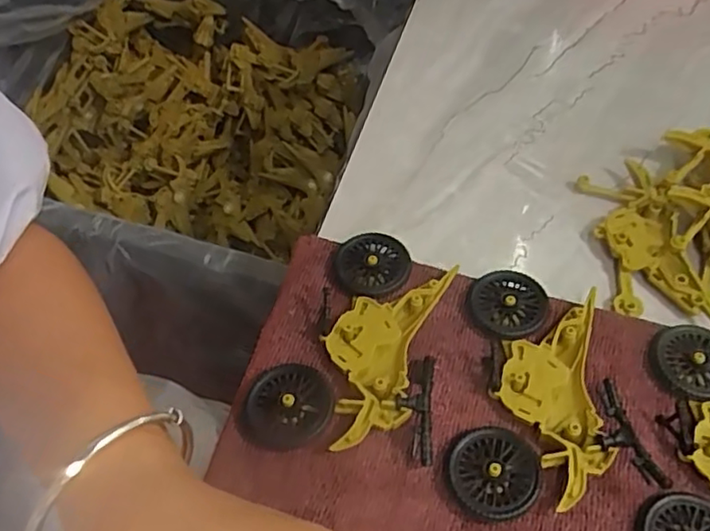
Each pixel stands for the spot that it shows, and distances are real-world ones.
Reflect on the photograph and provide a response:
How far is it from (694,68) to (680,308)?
0.200 metres

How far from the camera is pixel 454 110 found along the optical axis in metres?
0.400

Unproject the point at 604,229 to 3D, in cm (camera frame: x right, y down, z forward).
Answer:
(13.2, -1.9, 33.3)

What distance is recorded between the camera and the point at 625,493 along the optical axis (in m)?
0.257

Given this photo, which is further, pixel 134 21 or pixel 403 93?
pixel 134 21

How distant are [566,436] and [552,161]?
0.176 m

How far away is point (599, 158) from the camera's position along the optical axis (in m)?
0.375

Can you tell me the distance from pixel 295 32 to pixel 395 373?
60.8 cm

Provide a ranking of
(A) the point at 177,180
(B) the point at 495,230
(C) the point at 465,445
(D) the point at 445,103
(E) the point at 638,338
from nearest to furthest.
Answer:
1. (C) the point at 465,445
2. (E) the point at 638,338
3. (B) the point at 495,230
4. (D) the point at 445,103
5. (A) the point at 177,180

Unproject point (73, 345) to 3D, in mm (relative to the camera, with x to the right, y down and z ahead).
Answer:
(-109, 31, 242)

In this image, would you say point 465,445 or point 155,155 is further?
point 155,155

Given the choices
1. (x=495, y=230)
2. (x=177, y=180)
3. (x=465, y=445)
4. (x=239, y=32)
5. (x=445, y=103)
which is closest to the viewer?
(x=465, y=445)

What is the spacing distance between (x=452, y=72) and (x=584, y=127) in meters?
0.096

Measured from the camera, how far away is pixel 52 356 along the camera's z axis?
238mm

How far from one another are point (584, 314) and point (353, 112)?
0.467m

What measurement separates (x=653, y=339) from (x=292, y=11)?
0.581 metres

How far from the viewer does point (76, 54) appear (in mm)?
724

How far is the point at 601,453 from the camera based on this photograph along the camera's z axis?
0.257 meters

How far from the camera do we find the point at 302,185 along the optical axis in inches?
27.64

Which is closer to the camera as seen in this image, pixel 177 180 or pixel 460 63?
pixel 460 63

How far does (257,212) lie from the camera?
692 mm

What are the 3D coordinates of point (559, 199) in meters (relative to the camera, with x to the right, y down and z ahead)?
(0.117, -0.037, 0.357)

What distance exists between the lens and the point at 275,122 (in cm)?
70.7
